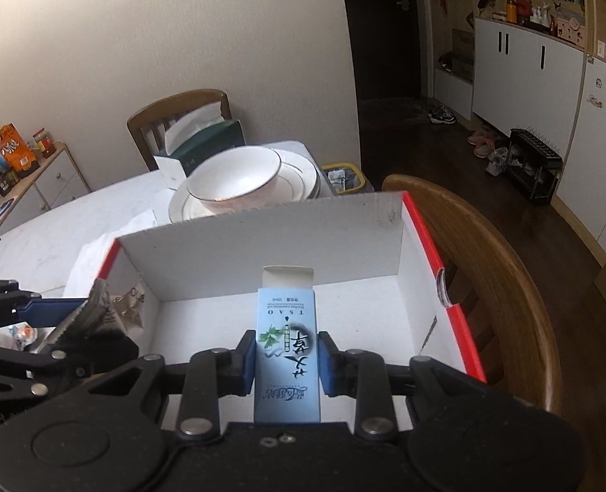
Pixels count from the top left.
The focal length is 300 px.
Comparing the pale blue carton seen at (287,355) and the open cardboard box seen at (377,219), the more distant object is the open cardboard box.
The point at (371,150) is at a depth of 81 inches.
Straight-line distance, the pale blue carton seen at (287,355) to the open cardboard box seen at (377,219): 7 inches.
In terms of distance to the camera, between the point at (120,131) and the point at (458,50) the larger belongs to the point at (458,50).
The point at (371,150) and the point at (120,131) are 63 inches apart.
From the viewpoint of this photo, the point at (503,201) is 60 inches away.
